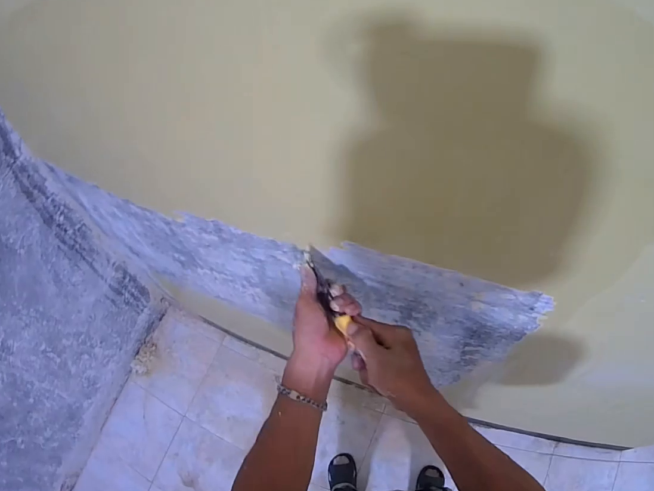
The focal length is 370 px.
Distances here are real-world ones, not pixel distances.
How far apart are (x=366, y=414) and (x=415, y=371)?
121.4 cm

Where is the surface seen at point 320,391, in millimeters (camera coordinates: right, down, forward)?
(-10, 178, 422)

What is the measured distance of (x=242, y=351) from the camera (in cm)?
164.1

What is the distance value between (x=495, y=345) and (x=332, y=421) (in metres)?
1.077

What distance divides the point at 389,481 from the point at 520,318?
1.214 metres

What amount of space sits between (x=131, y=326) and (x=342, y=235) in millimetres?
1567

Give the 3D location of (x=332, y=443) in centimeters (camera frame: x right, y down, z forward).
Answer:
(1.1, 84.7, 140.8)

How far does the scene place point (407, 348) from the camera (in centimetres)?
39.7

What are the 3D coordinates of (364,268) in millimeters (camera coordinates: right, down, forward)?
(51, 32, 508)

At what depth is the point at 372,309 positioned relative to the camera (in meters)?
0.626

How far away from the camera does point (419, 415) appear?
0.369m

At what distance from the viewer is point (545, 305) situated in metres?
0.399

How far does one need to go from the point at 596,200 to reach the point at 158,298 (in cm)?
182.8

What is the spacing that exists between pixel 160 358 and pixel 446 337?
162.2cm

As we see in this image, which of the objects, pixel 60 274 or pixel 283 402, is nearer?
pixel 283 402

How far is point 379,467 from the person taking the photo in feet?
4.392

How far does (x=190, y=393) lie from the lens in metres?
1.608

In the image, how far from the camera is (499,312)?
0.460m

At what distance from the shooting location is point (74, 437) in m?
1.305
